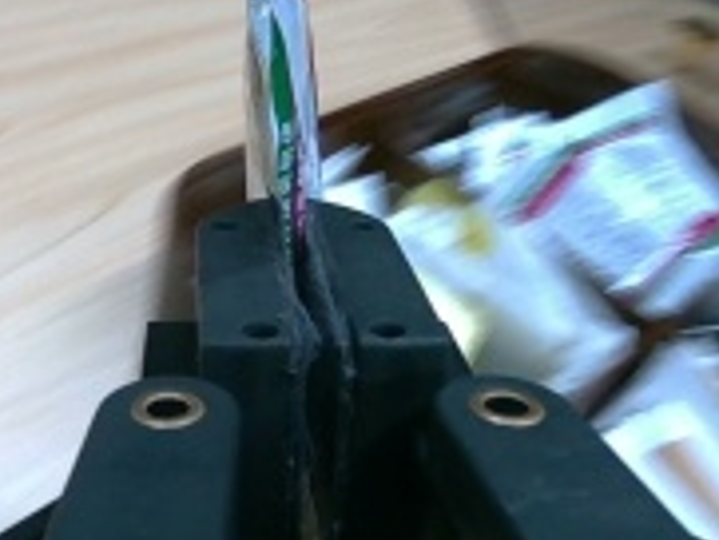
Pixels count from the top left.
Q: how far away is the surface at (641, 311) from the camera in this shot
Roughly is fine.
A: about 285 mm
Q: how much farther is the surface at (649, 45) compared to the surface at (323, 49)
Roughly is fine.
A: about 120 mm
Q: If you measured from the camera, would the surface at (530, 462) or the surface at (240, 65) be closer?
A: the surface at (530, 462)
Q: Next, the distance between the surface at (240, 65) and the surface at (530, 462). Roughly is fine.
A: about 401 mm
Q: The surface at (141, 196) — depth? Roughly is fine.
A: about 347 mm
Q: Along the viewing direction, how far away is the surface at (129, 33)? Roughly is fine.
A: about 440 mm
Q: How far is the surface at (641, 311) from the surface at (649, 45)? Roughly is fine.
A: about 370 mm
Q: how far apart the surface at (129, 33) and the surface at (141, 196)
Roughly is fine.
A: about 136 mm
